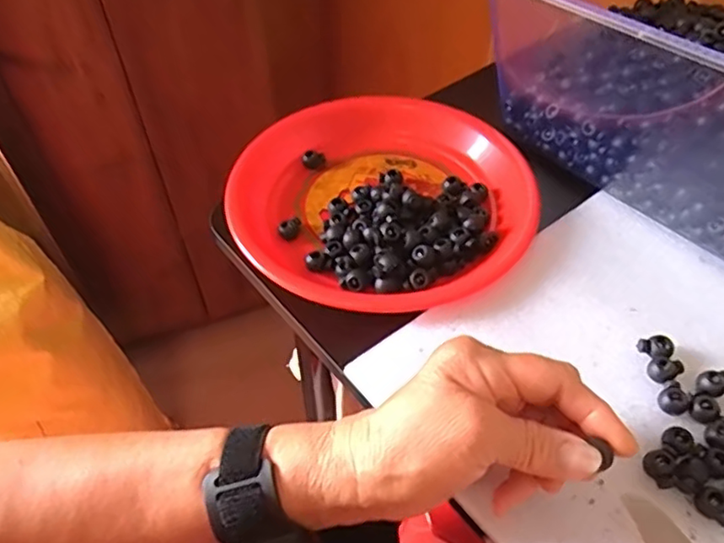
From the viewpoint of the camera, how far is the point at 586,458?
279 mm

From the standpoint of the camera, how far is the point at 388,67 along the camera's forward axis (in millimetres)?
1084

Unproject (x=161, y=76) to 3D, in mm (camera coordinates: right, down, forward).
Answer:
(-295, -287, 885)

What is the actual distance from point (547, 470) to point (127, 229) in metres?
0.943

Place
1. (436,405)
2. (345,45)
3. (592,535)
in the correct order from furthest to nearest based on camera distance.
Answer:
(345,45)
(592,535)
(436,405)

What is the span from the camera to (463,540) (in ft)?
2.564

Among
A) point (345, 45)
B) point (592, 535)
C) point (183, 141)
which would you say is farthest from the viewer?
point (345, 45)

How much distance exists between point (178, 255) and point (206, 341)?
0.205 m

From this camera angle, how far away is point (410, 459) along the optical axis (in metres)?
0.272

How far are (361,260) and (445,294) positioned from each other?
0.207 feet

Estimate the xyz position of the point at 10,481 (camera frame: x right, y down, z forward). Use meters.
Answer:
(-0.172, 0.103, 0.294)

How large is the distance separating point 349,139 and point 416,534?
1.811 feet

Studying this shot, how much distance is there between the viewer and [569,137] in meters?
0.481

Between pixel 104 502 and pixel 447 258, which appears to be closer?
pixel 104 502

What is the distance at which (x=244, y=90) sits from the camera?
0.941 meters

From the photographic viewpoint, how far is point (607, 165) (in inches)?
18.10

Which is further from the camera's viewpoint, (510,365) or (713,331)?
(713,331)

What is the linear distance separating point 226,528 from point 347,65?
39.45 inches

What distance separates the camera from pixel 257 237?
17.66 inches

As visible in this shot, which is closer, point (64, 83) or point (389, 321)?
point (389, 321)

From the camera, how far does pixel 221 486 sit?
0.289 metres

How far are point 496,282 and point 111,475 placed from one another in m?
0.260

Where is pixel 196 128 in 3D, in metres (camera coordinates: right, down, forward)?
(-0.263, -0.227, 0.959)
